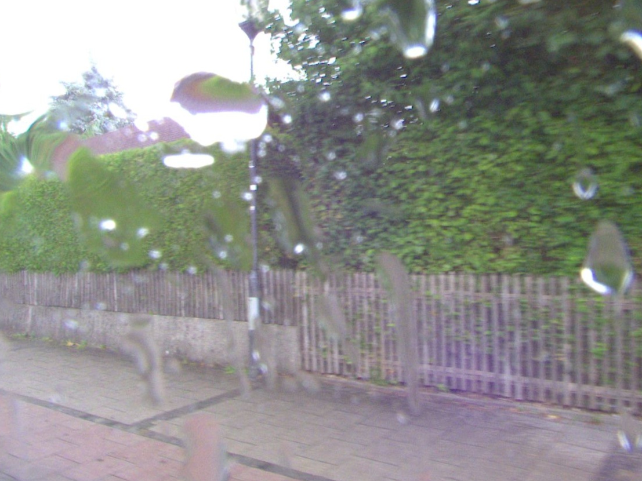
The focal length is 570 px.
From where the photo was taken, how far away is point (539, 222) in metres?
4.47

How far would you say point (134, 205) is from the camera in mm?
7742

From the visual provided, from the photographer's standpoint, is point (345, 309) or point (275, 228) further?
point (275, 228)

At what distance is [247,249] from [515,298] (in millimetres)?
3114

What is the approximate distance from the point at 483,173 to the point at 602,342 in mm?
1616

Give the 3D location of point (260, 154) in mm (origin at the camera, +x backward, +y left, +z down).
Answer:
(-6301, 641, -900)

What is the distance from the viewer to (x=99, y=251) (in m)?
8.45

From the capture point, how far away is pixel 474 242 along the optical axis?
4959mm

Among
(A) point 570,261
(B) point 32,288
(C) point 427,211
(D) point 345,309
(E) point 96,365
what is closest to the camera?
(A) point 570,261

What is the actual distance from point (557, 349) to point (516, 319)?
395mm

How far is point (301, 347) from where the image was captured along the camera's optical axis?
5.89 m

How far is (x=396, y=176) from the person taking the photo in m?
5.34

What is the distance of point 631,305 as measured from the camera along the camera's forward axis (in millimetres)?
3948

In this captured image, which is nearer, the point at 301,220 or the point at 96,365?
the point at 301,220

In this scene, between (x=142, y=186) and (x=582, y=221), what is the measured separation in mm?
5500

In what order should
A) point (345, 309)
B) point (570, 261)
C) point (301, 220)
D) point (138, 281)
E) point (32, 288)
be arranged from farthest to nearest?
point (32, 288), point (138, 281), point (301, 220), point (345, 309), point (570, 261)

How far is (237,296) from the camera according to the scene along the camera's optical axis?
261 inches

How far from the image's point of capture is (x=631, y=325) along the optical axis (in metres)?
3.98

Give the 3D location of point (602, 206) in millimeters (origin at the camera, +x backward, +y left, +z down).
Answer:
(-4183, -2154, -252)

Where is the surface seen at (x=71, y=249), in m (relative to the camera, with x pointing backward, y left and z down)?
(-9.00, 3.75, 0.13)

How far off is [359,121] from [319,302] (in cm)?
183

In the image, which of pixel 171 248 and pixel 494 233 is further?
pixel 171 248

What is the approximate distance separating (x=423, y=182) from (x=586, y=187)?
1.42 metres
